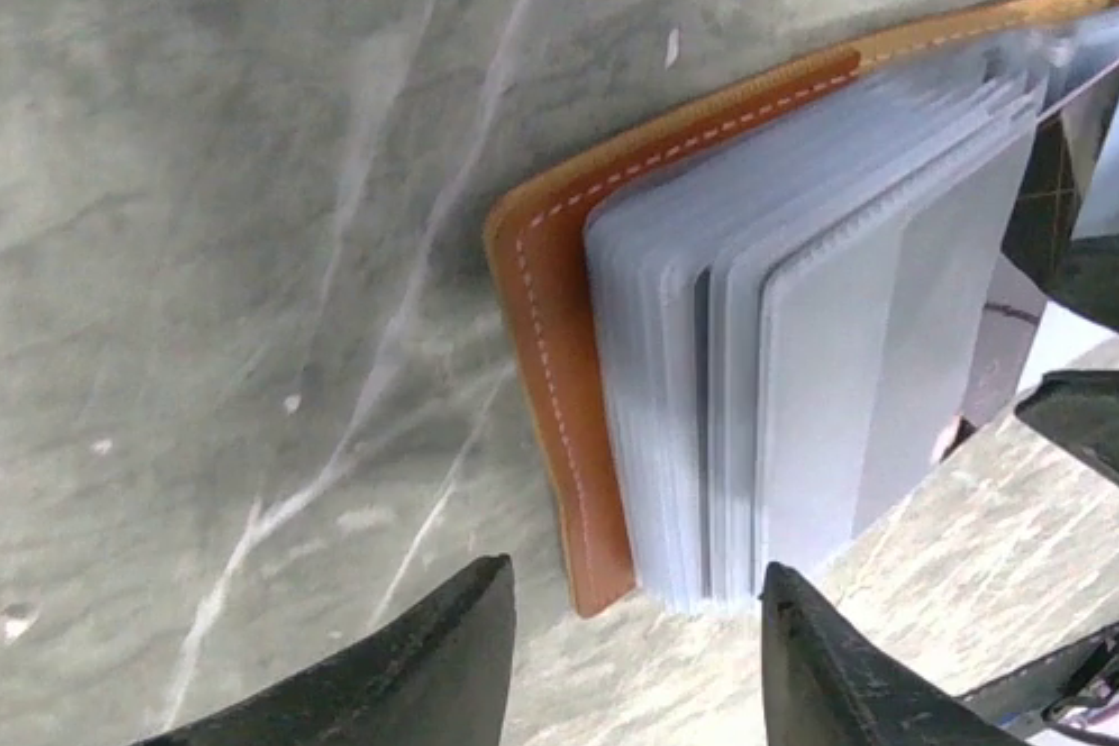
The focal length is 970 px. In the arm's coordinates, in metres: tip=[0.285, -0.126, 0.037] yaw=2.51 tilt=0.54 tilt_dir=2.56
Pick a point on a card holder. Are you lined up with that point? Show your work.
Card holder: at (535, 225)
Spot straight below the gripper: (569, 480)
Error right in the picture ≈ -0.001 m
Error up in the picture ≈ 0.050 m
Picture right, in the arm's axes = (cos(yaw), sin(yaw)) = (cos(2.51), sin(2.51)) = (-0.807, 0.590)
Picture up, in the arm's axes = (-sin(yaw), cos(yaw)) = (-0.590, -0.807)
Move = error right × picture right + error up × picture up = -0.001 × (-0.807, 0.590) + 0.050 × (-0.590, -0.807) = (-0.029, -0.041) m
Target = tip + move = (0.285, -0.126) + (-0.029, -0.041) = (0.256, -0.167) m
Distance to move = √((-0.029)² + (-0.041)²) = 0.050 m
Lined up (within 0.02 m)? 0.050 ≥ 0.02, so no
